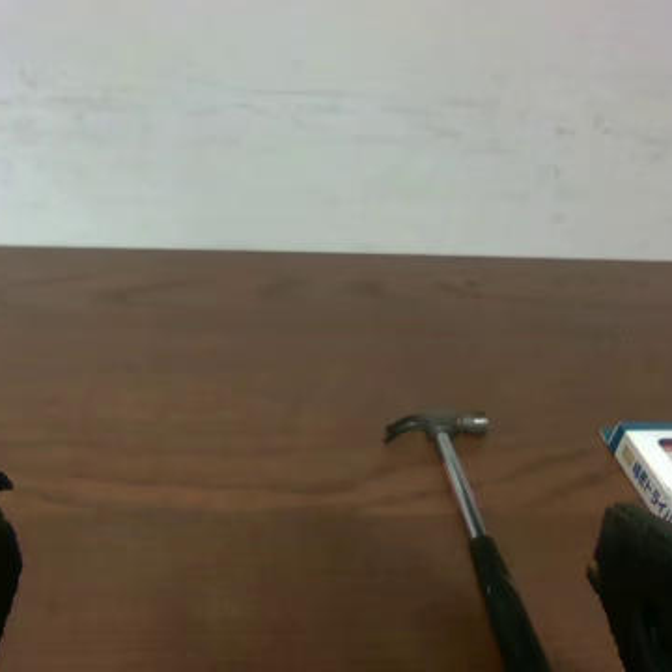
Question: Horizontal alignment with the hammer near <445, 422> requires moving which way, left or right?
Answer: right

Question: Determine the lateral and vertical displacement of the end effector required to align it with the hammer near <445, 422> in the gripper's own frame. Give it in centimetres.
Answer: right by 8.8, down by 13.5

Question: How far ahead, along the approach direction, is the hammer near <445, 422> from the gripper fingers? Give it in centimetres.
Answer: 24.7

